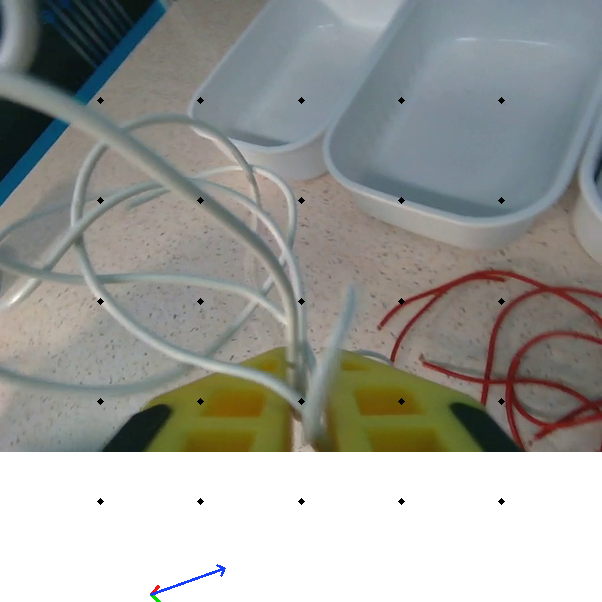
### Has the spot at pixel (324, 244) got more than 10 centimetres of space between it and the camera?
yep

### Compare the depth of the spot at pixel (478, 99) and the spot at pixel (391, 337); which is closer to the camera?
The nearer one is the spot at pixel (391, 337).

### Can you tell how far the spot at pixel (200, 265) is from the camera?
Its depth is about 35.0 centimetres.

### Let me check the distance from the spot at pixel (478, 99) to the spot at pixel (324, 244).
Best guess: 19.3 centimetres.

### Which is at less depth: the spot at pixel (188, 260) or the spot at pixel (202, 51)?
The closer one is the spot at pixel (188, 260).

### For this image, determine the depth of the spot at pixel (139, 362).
32.1 centimetres, roughly.

